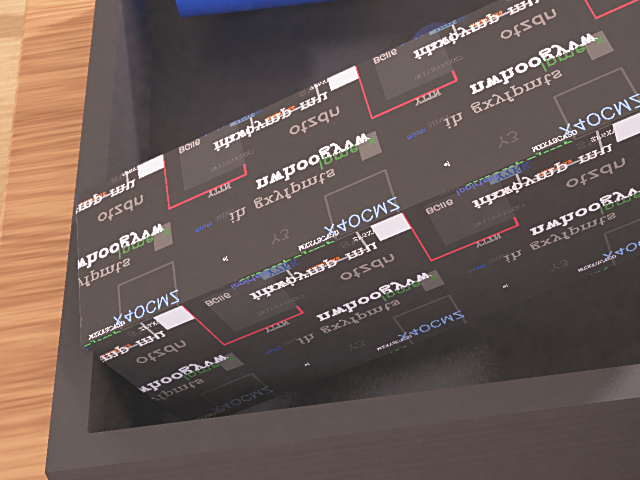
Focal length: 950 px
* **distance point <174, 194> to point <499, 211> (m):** 0.106
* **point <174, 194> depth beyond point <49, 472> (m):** 0.045
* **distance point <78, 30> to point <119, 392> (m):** 0.298
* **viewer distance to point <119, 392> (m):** 0.329
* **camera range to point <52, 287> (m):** 0.418
